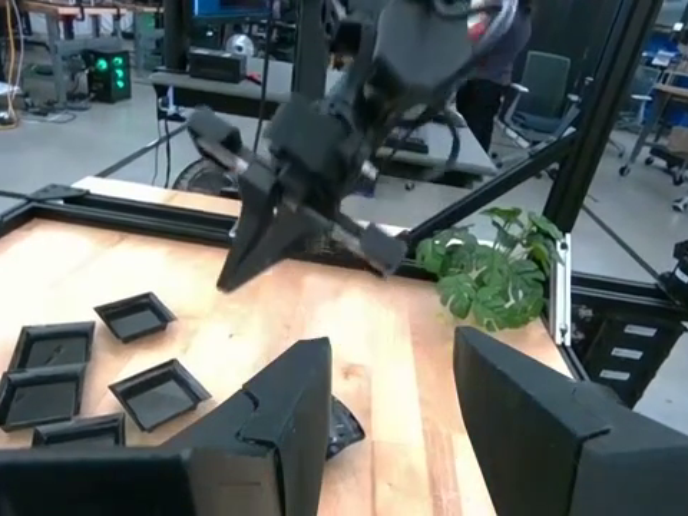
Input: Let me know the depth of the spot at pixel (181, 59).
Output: 103.3 centimeters.
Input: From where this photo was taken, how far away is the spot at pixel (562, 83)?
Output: 378.2 centimeters.
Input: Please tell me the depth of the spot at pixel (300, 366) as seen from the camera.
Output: 8.4 centimeters.
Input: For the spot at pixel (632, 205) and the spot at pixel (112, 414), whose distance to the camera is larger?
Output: The spot at pixel (632, 205).
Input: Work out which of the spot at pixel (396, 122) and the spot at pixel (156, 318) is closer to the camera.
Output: The spot at pixel (396, 122).
